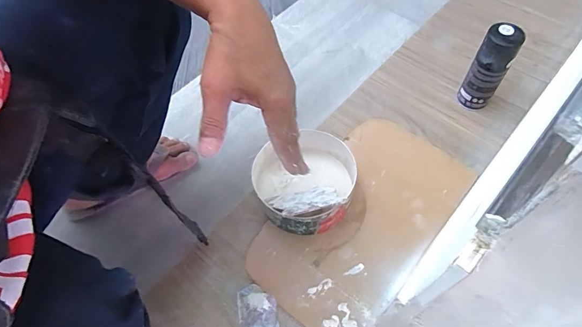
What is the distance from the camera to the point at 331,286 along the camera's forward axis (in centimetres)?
58.8

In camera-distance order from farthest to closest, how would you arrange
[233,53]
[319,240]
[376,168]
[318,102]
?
1. [318,102]
2. [376,168]
3. [319,240]
4. [233,53]

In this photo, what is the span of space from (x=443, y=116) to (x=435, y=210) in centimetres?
22.3

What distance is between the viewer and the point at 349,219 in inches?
25.26

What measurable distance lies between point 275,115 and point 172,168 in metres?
0.408

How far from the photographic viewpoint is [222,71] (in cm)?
32.7

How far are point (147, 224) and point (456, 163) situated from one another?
58.3 cm

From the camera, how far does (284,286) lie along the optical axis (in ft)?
1.958

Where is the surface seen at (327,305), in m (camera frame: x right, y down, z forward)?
(0.057, 0.226, 0.574)

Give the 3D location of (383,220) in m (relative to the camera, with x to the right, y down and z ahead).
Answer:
(0.162, 0.101, 0.641)

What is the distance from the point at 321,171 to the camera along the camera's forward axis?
2.292ft

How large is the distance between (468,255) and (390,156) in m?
0.501

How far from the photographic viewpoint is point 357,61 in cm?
85.2

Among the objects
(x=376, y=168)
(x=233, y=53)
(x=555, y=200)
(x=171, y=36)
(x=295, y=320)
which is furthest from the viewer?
(x=376, y=168)

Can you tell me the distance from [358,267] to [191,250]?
0.948ft

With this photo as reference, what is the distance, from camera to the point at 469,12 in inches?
35.80

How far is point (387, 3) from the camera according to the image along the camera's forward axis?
0.945 m

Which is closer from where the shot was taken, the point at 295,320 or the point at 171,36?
the point at 171,36

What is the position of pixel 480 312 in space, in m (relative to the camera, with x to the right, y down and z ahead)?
(0.149, 0.117, 0.280)

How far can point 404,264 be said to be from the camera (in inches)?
23.23

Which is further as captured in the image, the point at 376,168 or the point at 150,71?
the point at 376,168

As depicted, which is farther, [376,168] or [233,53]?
[376,168]

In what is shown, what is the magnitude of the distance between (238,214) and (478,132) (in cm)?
49.3
